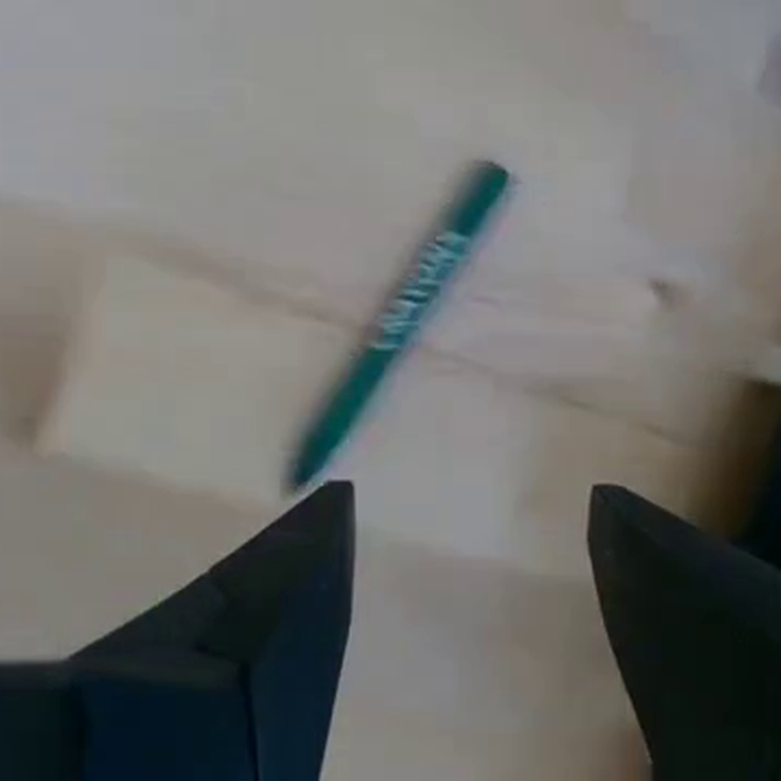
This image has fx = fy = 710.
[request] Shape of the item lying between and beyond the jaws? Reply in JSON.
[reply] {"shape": "long, thin and straight"}
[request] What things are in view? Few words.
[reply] Green marker-like stick, wooden surface, dark gripper jaws
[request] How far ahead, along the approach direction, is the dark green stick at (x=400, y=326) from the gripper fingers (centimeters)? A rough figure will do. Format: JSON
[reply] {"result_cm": 6}
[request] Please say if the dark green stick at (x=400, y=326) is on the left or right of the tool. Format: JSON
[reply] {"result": "left"}
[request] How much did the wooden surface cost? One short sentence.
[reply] I can't tell its price from the photo.
